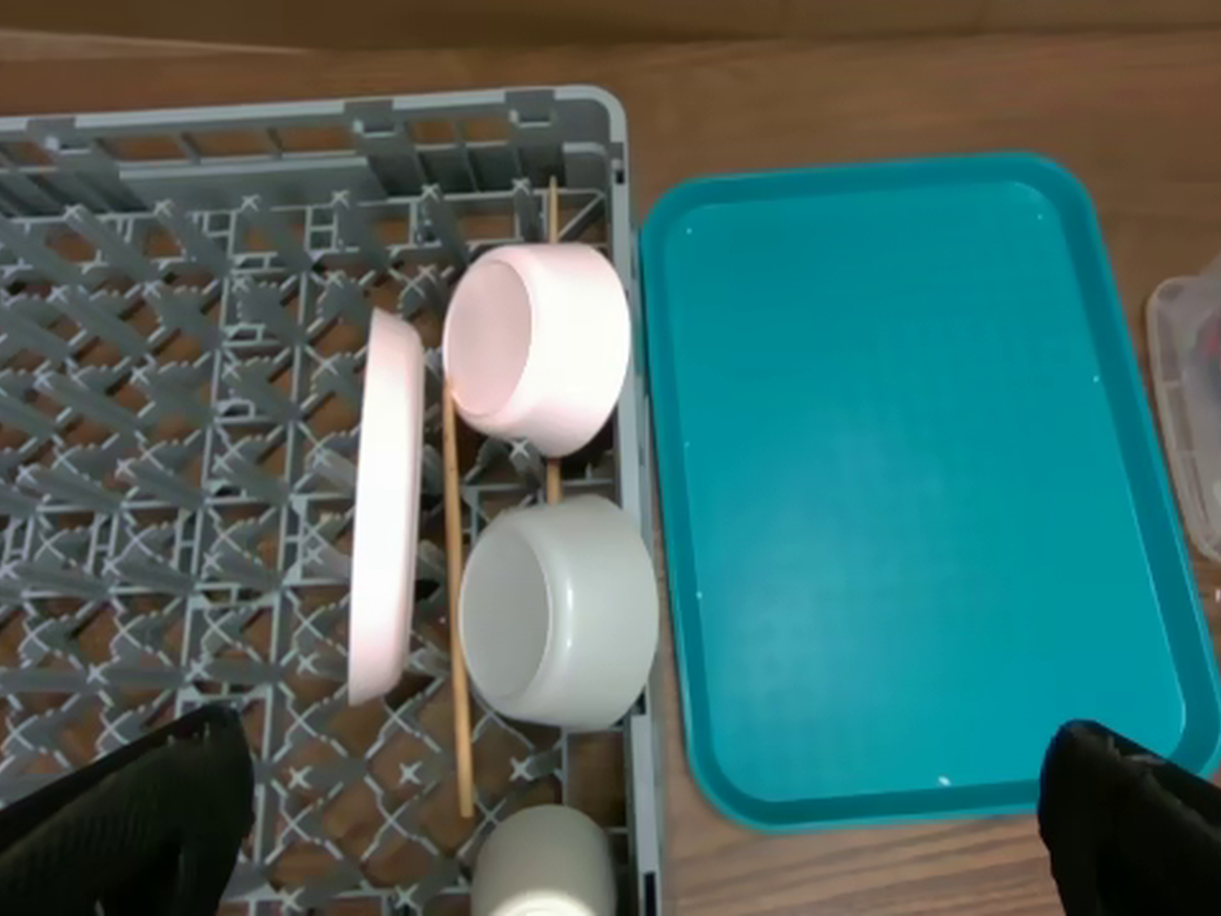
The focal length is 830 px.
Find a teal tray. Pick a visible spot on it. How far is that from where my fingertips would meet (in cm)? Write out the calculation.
Where the fingertips would meet: pixel (642, 753), depth: about 9.5 cm
Teal tray: pixel (934, 589), depth: about 49.2 cm
Forward = object depth - fingertip depth = 49.2 - 9.5 = 39.7 cm
Right of the fingertips: about 17.0 cm
Down from the fingertips: about 4.3 cm
Straight-line distance = sqrt(forward^2 + right^2 + down^2) = sqrt(39.7^2 + 17.0^2 + 4.3^2) = 43.4 cm
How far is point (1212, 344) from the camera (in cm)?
51.5
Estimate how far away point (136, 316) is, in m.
0.54
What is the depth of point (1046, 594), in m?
0.49
